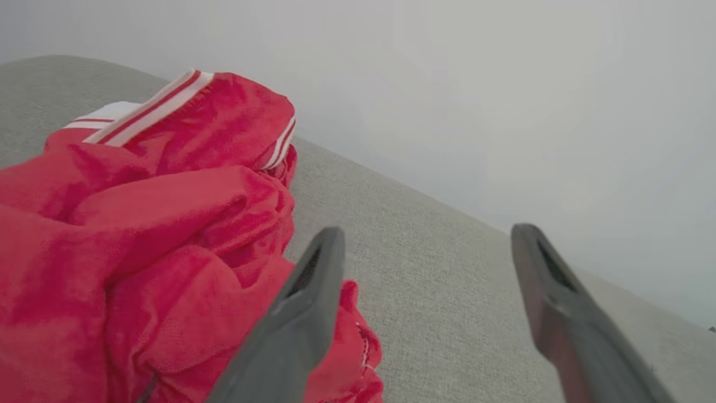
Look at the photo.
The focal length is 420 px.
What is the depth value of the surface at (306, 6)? 18.2 inches
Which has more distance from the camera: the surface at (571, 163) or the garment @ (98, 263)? the surface at (571, 163)
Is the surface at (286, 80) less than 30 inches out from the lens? yes
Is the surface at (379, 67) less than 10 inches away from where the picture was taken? no
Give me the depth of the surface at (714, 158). 19.3 inches
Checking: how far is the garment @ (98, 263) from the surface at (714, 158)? 26.1 inches
